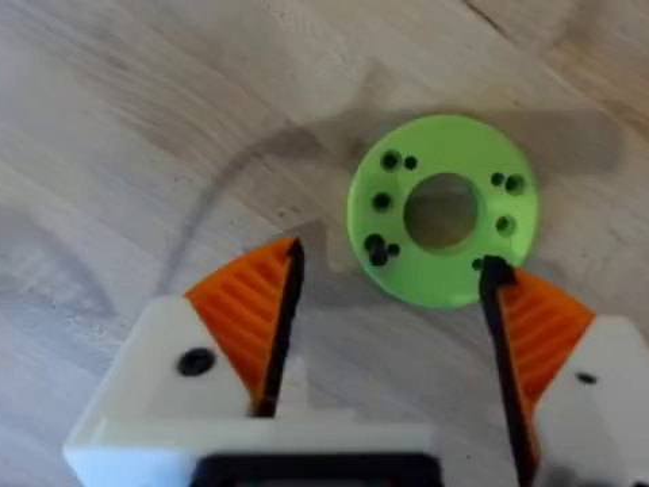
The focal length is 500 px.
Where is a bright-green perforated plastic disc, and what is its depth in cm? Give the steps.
Location: (429, 276)
Endpoints: (366, 272), (515, 146)
Size in pixels = √((515 - 366)² + (272 - 146)²) = 195 px
Actual size ≈ 8.7 cm
Distance from the camera = focal length × actual size / size in pixels = 500 × 8.7 / 195 = 22.3 cm
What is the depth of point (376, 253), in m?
0.22
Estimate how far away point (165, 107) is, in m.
0.23
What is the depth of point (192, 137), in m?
0.23
